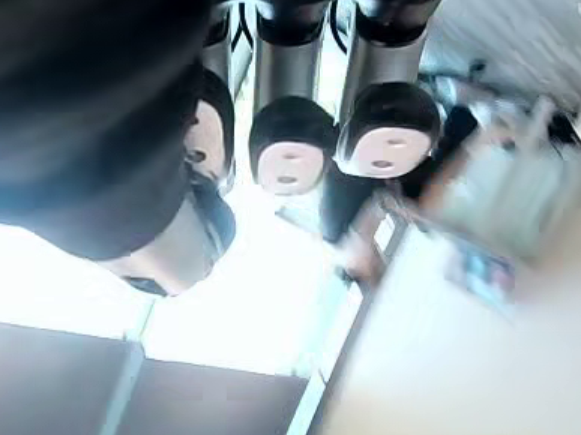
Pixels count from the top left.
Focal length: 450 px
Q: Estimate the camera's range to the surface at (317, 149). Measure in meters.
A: approx. 0.137 m
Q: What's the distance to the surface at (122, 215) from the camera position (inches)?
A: approx. 3.1 in
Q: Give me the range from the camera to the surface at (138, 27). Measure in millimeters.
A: approx. 59 mm
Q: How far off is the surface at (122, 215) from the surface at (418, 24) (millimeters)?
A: approx. 97 mm
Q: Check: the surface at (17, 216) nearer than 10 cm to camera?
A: yes
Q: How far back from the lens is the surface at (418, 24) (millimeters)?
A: approx. 129 mm
